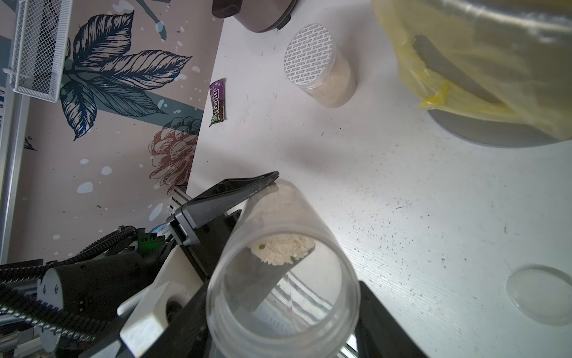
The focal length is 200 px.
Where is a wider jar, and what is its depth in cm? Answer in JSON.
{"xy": [316, 66], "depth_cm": 29.1}
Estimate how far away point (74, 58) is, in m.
0.459
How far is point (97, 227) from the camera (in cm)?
58.9
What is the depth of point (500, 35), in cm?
7.6
